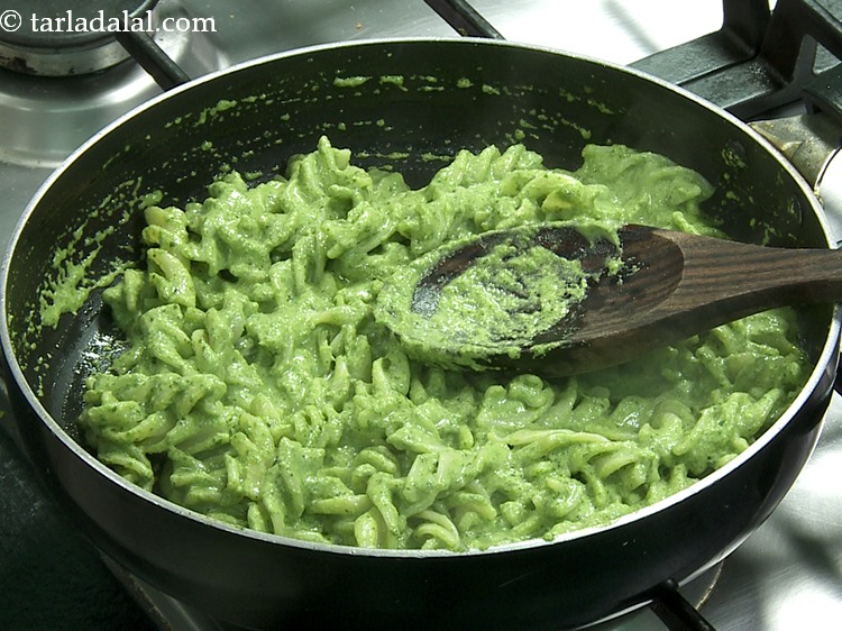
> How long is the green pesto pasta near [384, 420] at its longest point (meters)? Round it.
about 0.21 m
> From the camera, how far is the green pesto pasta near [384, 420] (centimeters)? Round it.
about 49 cm
